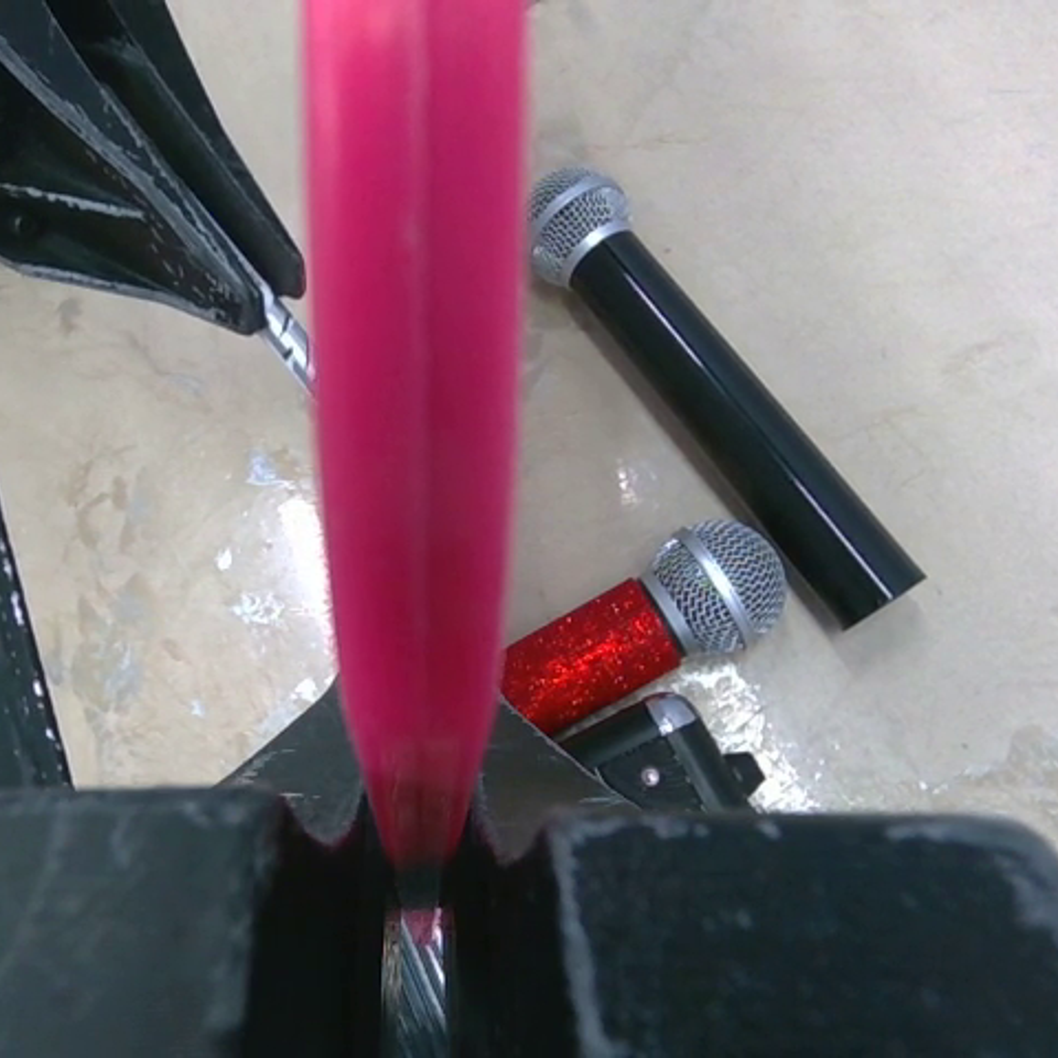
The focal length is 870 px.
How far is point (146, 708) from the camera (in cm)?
40.5
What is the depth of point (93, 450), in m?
0.45
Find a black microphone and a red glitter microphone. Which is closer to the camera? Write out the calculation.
Black microphone: at (585, 247), depth ≈ 36.8 cm
Red glitter microphone: at (708, 596), depth ≈ 30.9 cm
Compare the depths: 30.9 < 36.8
Answer: red glitter microphone
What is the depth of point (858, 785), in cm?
32.2
